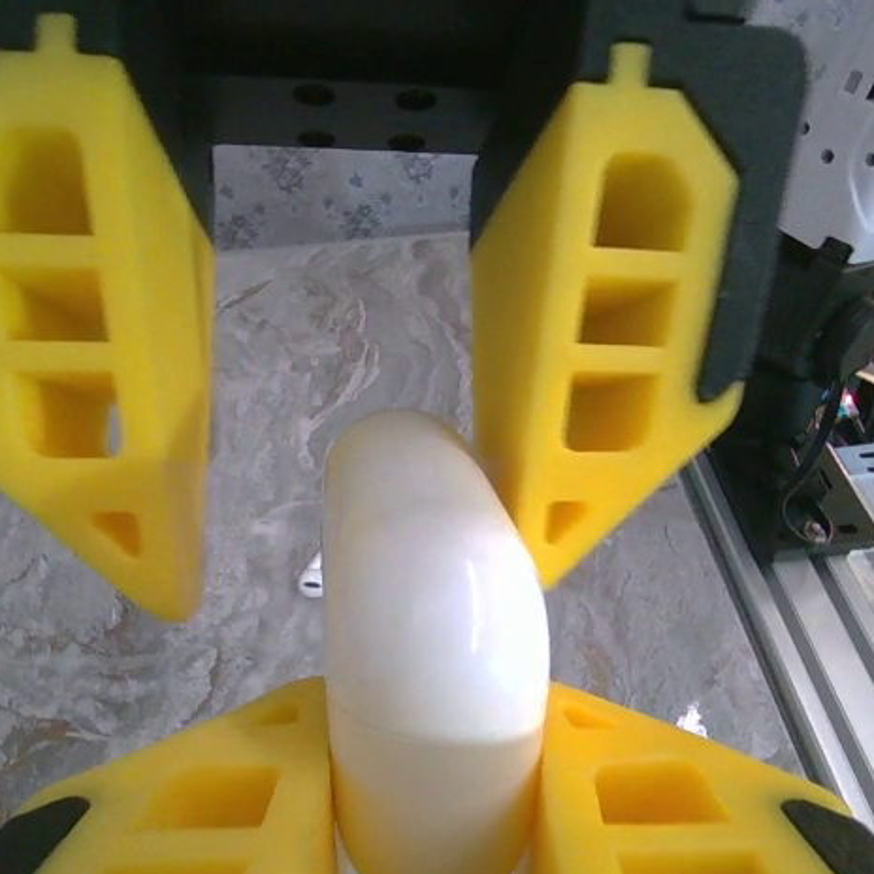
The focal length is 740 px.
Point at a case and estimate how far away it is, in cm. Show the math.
Location: (432, 656)
Endpoints: (327, 657), (549, 653)
Apparent size = sqrt((549 - 327)^2 + (657 - 653)^2) = 222 px
True size: about 2.0 cm
Distance = focal length * true size / apparent size = 740 * 2.0 / 222 = 6.7 cm
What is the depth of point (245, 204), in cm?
66.7
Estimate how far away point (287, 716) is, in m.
0.078
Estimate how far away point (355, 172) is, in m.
0.655
